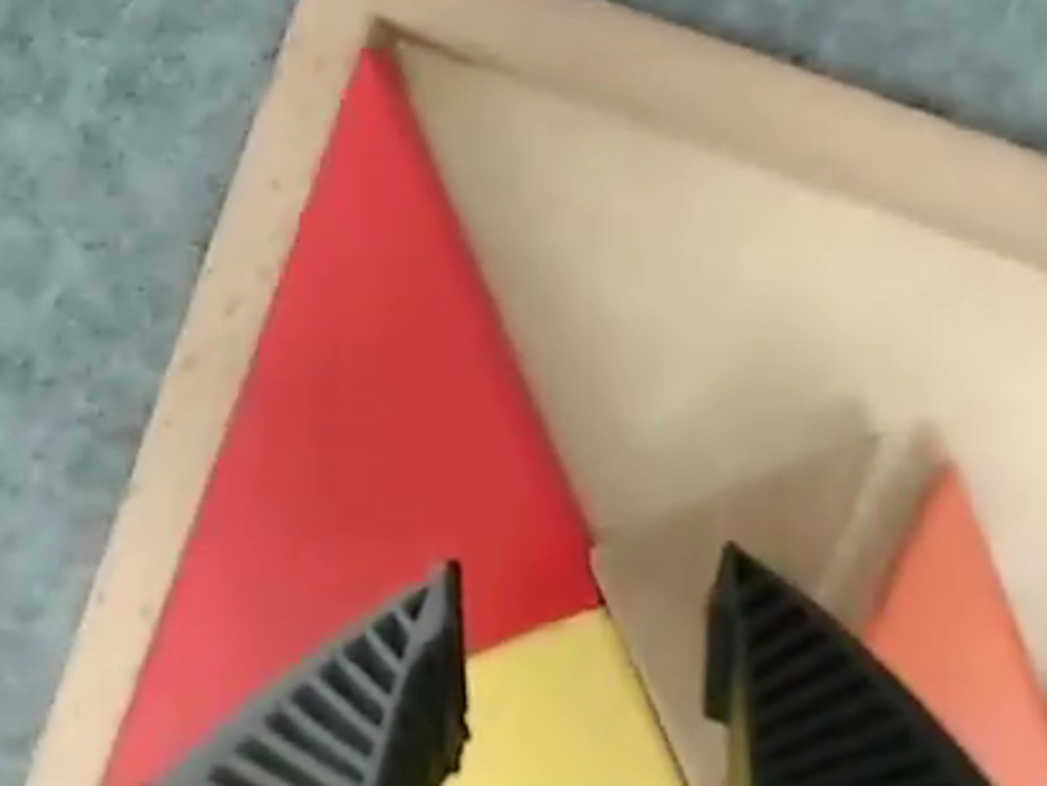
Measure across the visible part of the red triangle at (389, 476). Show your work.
Physical size ≈ 4.5 cm
Endpoints: (232, 421), (587, 546)
Apparent size = √((587 − 232)² + (546 − 421)²) = 376 px
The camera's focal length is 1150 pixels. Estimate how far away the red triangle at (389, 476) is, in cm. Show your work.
Distance from the camera = focal length × physical size / apparent size = 1150 × 4.5 / 376 = 13.8 cm
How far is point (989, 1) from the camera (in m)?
0.129
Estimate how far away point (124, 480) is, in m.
0.151
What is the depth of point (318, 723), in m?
0.101
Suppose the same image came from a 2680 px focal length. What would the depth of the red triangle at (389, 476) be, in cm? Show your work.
Distance from the camera = focal length × physical size / apparent size = 2680 × 4.5 / 376 = 32.1 cm
